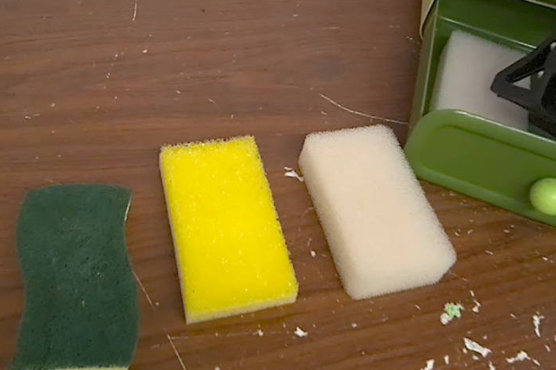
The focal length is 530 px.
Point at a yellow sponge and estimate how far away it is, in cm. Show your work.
Location: (227, 234)
Opposite edges: (215, 141), (243, 312)
Size in pixels = √((243 - 215)² + (312 - 141)²) = 173 px
Actual size ≈ 11.1 cm
Depth = focal length · actual size / size in pixels = 530 · 11.1 / 173 = 34.0 cm
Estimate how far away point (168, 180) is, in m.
0.362
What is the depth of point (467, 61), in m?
0.449
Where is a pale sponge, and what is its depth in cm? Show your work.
Location: (391, 248)
Opposite edges: (347, 129), (406, 288)
Size in pixels = √((406 - 347)² + (288 - 129)²) = 170 px
Actual size ≈ 11.2 cm
Depth = focal length · actual size / size in pixels = 530 · 11.2 / 170 = 34.9 cm
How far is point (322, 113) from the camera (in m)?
0.443
